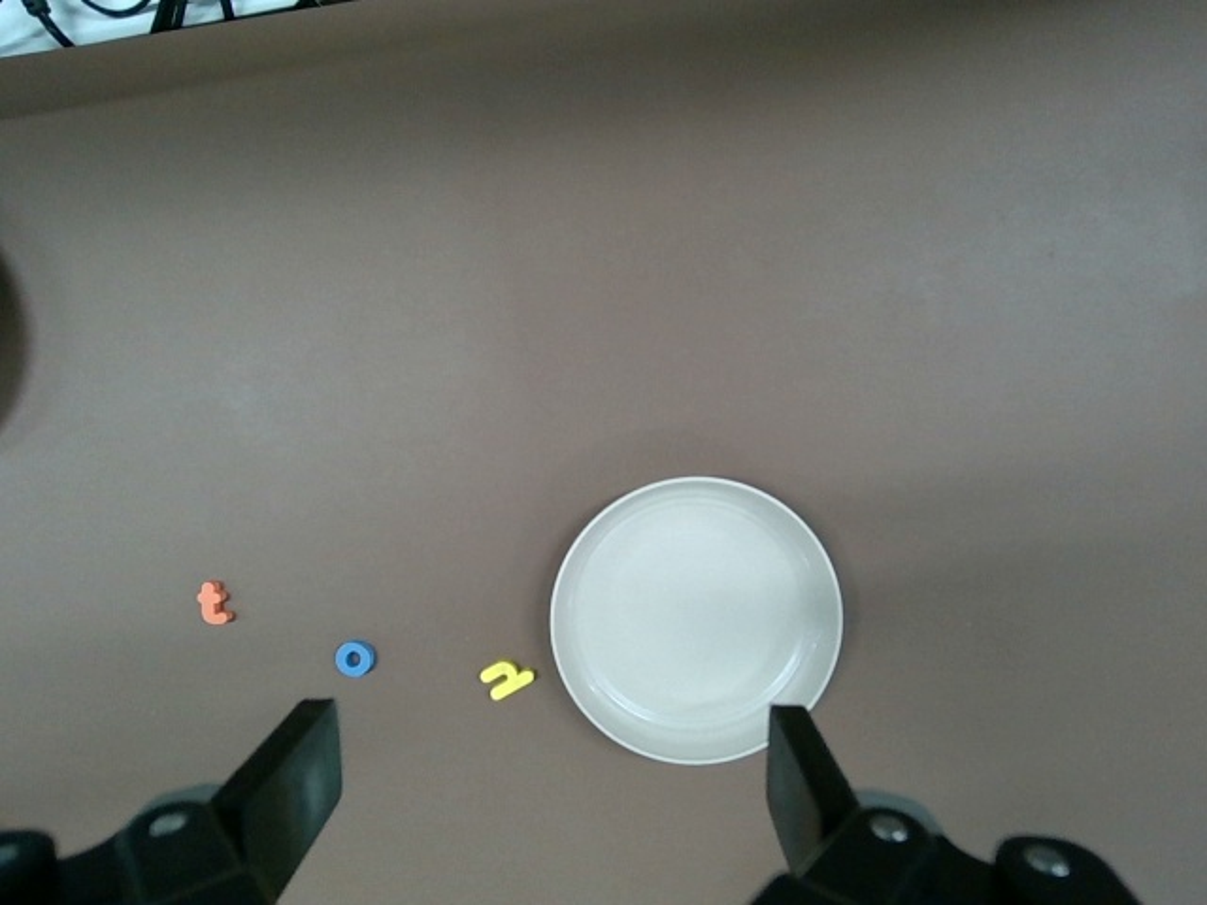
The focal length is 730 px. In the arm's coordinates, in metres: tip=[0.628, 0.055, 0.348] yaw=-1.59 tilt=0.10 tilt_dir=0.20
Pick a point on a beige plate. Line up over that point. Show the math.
Beige plate: at (696, 619)
Where the gripper would land: (598, 533)
Gap right in the image ≈ 0.068 m
Gap up in the image ≈ -0.064 m
Image right, in the arm's axes = (cos(yaw), sin(yaw)) = (cos(-1.59), sin(-1.59)) = (-0.019, -1.000)
Image up, in the arm's axes = (-sin(yaw), cos(yaw)) = (1.000, -0.019)
Move = gap right × image right + gap up × image up = 0.068 × (-0.019, -1.000) + (-0.064) × (1.000, -0.019) = (-0.065, -0.067) m
Goal = tip + move = (0.628, 0.055) + (-0.065, -0.067) = (0.563, -0.012) m
Distance to move = √((-0.065)² + (-0.067)²) = 0.093 m
Lined up before the move (within 0.02 m)? 0.093 ≥ 0.02, so no
